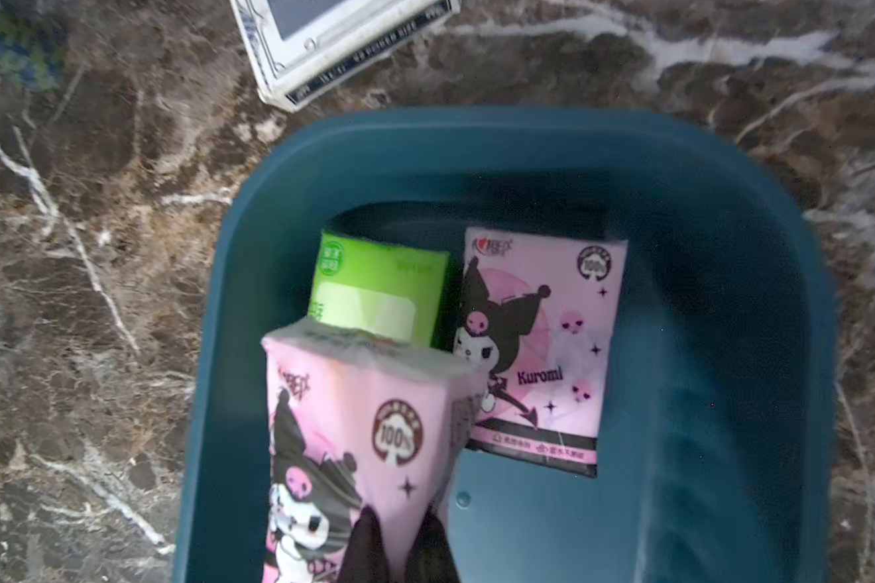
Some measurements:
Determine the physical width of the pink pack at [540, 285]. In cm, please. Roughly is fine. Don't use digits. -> Five centimetres.
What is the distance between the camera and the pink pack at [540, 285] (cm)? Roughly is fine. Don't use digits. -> Fifteen centimetres.
